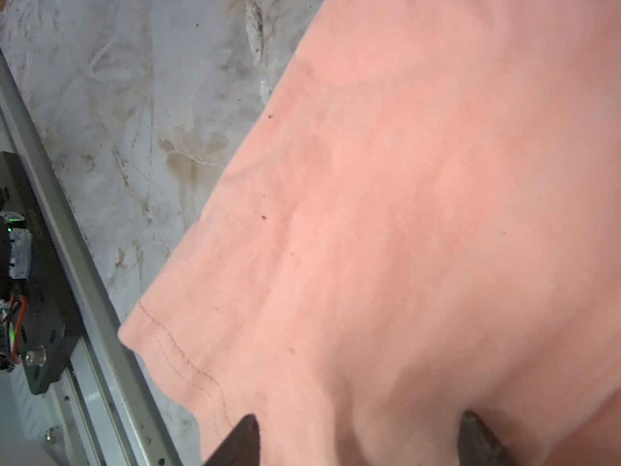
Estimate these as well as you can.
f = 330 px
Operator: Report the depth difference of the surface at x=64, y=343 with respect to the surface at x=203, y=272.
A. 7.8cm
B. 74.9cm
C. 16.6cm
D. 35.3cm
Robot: A. 7.8cm
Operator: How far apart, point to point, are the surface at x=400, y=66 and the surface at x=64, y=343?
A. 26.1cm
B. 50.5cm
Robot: A. 26.1cm
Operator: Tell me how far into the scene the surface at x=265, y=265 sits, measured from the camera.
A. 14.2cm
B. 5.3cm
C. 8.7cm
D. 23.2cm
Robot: A. 14.2cm
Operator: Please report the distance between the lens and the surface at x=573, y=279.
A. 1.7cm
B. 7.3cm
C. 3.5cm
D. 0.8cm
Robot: B. 7.3cm
